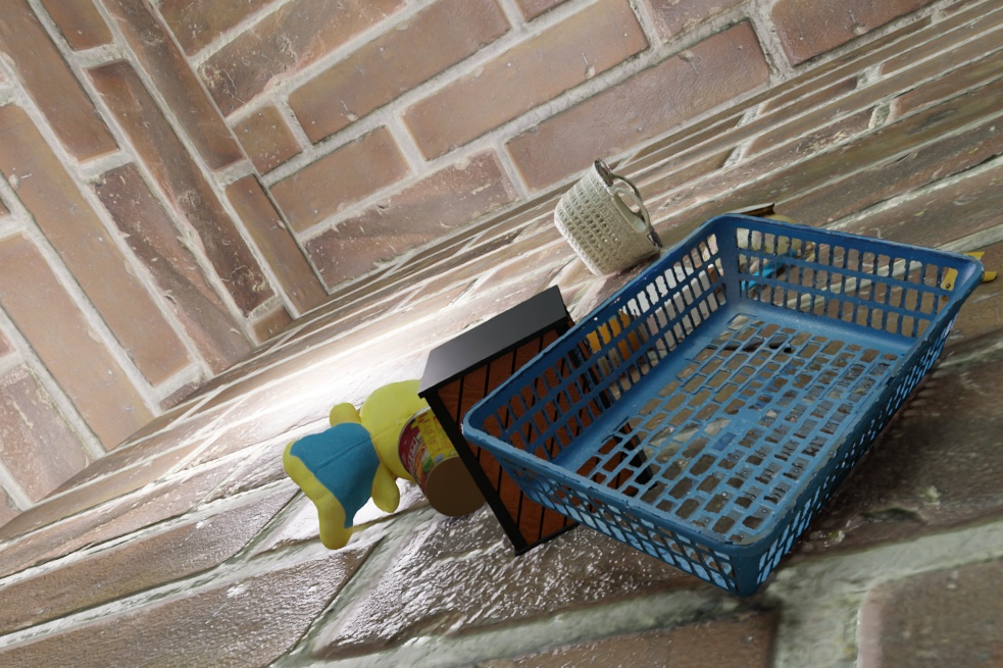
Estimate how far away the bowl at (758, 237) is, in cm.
123.6
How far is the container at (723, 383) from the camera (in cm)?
72.8
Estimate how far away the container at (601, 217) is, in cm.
165.9
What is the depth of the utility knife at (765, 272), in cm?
117.9
